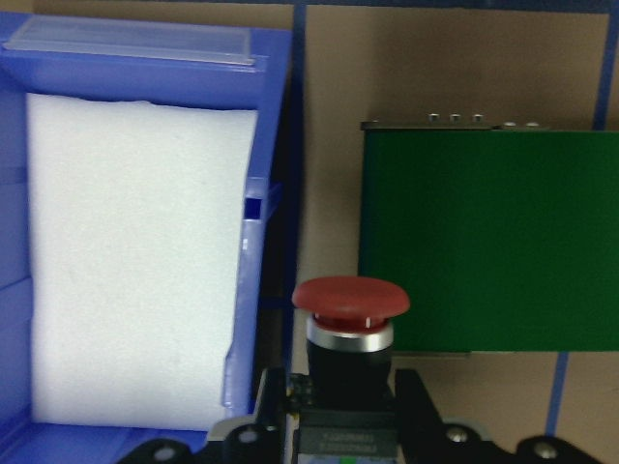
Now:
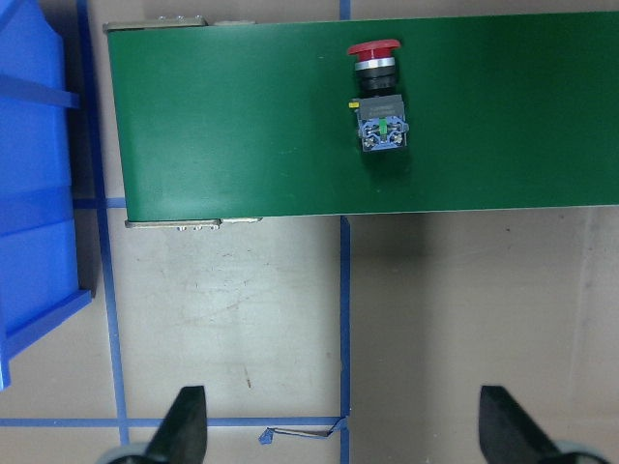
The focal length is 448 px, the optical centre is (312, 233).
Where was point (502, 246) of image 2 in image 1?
out of view
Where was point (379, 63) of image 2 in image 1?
out of view
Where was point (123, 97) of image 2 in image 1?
[378, 206]
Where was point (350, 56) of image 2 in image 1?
out of view
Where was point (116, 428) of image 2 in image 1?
out of view
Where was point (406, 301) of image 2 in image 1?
out of view
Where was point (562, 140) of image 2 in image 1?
out of view
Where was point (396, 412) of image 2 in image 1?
out of view
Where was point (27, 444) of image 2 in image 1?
out of view
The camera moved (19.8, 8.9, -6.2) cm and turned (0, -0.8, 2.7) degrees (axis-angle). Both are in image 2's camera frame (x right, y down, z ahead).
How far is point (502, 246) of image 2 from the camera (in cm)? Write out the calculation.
Same point in image 1: out of view, so can't triangulate
Depth by eye ≈ 44.7 cm
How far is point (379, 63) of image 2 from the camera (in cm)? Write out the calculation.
Same point in image 1: out of view, so can't triangulate
Depth by eye ≈ 34.2 cm
